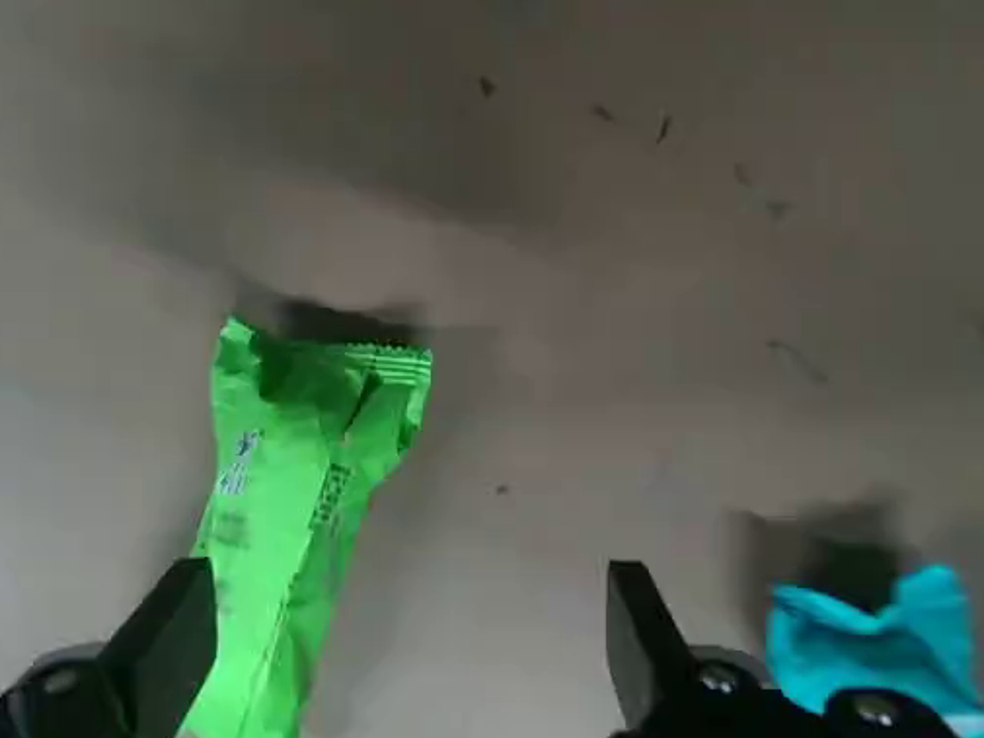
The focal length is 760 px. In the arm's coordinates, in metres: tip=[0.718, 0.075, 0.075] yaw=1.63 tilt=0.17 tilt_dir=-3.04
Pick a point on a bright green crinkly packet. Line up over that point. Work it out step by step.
Bright green crinkly packet: at (299, 561)
Where the gripper would land: (430, 508)
Error right in the image ≈ -0.029 m
Error up in the image ≈ -0.003 m
Image right, in the arm's axes = (cos(yaw), sin(yaw)) = (cos(1.63), sin(1.63)) = (-0.059, 0.998)
Image up, in the arm's axes = (-sin(yaw), cos(yaw)) = (-0.998, -0.059)
Move = error right × image right + error up × image up = -0.029 × (-0.059, 0.998) + (-0.003) × (-0.998, -0.059) = (0.005, -0.029) m
Goal = tip + move = (0.718, 0.075) + (0.005, -0.029) = (0.723, 0.046) m
Length of the move = √(0.005² + (-0.029)²) = 0.029 m
Lined up already (within 0.02 m)? 0.029 ≥ 0.02, so no
